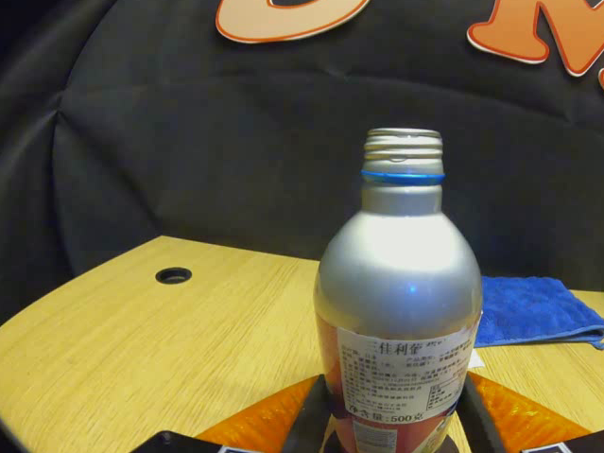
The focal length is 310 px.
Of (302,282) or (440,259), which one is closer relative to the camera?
(440,259)

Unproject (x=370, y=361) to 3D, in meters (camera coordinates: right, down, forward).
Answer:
(0.019, 0.049, 0.086)

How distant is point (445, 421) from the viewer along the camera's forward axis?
0.094 m

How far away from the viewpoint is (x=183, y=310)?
31.2 cm

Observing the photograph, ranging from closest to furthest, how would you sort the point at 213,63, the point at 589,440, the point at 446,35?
the point at 589,440
the point at 446,35
the point at 213,63

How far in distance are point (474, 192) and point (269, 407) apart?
358 mm

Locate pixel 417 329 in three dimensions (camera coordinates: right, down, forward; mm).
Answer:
(32, 34, 77)

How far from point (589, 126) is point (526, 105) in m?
0.111

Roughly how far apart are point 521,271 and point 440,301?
0.409 metres

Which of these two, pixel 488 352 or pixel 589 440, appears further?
pixel 488 352

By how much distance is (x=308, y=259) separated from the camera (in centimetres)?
44.5

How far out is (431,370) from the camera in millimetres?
81

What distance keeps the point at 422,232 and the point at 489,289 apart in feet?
1.113

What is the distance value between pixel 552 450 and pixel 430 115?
371 mm

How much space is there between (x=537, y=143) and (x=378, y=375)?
0.385 m

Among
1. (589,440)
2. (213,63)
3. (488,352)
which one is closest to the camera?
(589,440)

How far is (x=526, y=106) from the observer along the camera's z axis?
0.274 metres

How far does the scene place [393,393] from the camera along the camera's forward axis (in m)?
0.085

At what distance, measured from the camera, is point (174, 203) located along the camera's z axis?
1.549 ft

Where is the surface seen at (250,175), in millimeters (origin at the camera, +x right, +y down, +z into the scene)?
(-74, -80, 417)

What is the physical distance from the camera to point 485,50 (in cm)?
26.2

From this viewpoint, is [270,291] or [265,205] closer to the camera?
[270,291]

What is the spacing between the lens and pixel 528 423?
0.206 feet
